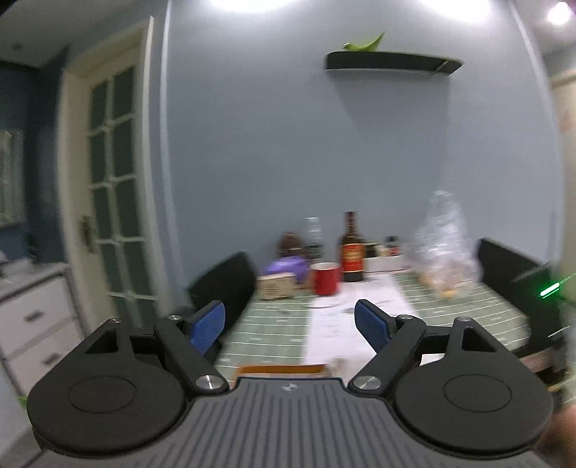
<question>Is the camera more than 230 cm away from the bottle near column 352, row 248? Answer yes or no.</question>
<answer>no</answer>
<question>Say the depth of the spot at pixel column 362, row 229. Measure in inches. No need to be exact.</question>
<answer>It's 42 in away.</answer>
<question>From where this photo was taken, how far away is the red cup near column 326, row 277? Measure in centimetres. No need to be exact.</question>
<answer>Its depth is about 83 cm.</answer>
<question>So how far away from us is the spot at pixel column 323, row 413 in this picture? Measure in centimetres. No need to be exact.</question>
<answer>Somewhere near 5 cm.</answer>
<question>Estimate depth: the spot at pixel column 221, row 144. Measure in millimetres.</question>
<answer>Around 1069 mm.</answer>
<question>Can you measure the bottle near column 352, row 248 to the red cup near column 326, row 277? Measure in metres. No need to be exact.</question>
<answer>Best guess: 0.16 m.</answer>
